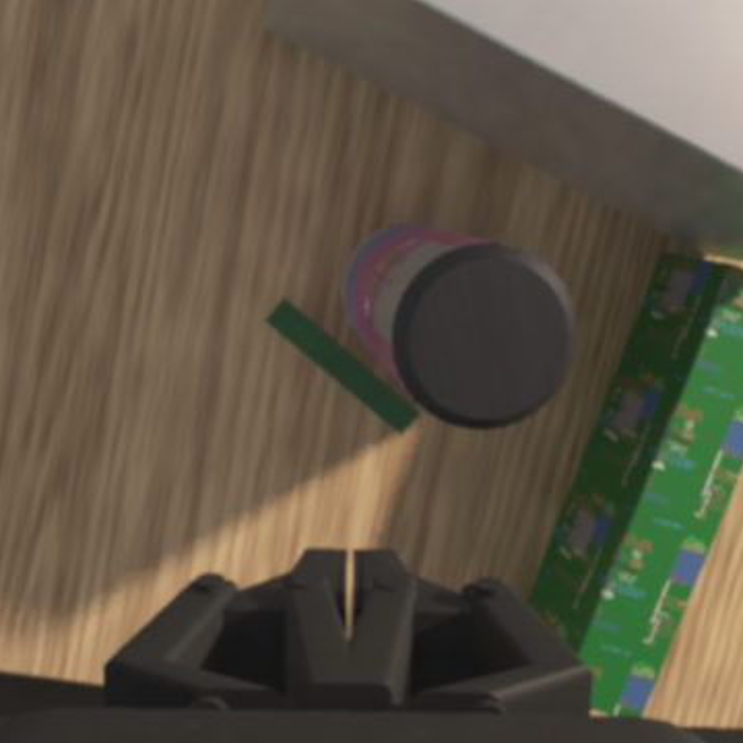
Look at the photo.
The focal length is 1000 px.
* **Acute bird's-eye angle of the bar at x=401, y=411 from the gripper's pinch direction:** 40°
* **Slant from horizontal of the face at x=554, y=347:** 1°
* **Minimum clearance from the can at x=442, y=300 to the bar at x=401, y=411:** 0.8 cm
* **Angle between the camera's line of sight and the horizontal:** 76°
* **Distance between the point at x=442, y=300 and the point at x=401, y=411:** 14.2 cm
